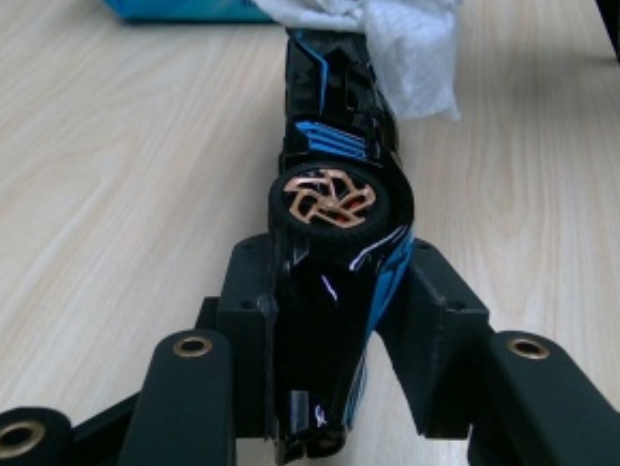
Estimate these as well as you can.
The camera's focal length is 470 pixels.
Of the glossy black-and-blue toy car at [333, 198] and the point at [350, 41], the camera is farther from the point at [350, 41].
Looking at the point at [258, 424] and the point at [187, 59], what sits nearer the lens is the point at [258, 424].
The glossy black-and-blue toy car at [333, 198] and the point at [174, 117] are 0.16 m apart.
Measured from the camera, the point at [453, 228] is 0.18 m away.
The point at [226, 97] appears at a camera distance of 0.23 m.
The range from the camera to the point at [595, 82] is 0.26 m.
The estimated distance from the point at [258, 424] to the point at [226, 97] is 0.18 m.
